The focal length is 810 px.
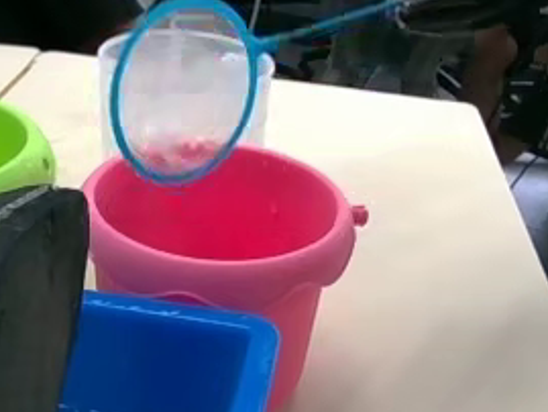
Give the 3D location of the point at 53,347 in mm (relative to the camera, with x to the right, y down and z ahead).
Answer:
(-24, 15, 86)

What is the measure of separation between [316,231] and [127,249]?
8.6 cm

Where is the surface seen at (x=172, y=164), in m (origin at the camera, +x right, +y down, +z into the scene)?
(-0.042, -0.016, 0.332)

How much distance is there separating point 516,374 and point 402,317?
2.48 inches

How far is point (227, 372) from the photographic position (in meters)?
0.270

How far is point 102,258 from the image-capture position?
11.36 inches

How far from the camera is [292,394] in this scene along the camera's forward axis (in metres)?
0.344

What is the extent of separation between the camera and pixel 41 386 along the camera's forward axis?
80mm

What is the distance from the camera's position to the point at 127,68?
1.083 feet

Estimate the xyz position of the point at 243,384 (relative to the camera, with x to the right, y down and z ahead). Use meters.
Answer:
(-0.010, 0.055, 0.243)

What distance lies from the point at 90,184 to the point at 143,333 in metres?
0.075

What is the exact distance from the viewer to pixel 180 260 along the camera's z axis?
0.916ft

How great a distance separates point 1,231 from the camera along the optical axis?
7.4cm

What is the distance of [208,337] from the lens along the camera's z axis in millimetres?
267

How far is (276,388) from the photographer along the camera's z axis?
32.2 cm
